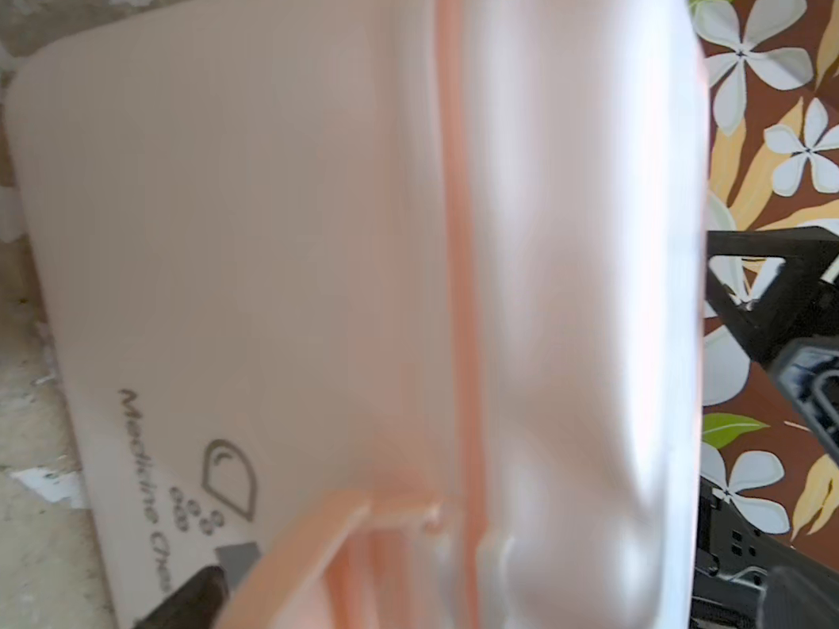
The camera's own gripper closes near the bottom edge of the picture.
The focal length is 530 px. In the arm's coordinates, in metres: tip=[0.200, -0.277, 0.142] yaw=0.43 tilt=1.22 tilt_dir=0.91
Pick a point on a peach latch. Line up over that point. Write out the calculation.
Peach latch: pixel (314, 613)
Going straight down, the gripper lands at: (497, 601)
Error right in the picture ≈ -0.030 m
Error up in the picture ≈ 0.011 m, ignoring height (the point only appears below the landing spot because of the viewpoint)
Picture right, in the arm's axes = (cos(yaw), sin(yaw)) = (cos(0.43), sin(0.43)) = (0.909, 0.417)
Picture up, in the arm's axes = (-sin(yaw), cos(yaw)) = (-0.417, 0.909)
Move = error right · picture right + error up · picture up = -0.030 · (0.909, 0.417) + 0.011 · (-0.417, 0.909) = (-0.032, -0.003) m
Target = tip + move = (0.200, -0.277) + (-0.032, -0.003) = (0.168, -0.280) m
Length of the move = √((-0.032)² + (-0.003)²) = 0.032 m
Already lined up (within 0.02 m)? 0.032 ≥ 0.02, so no
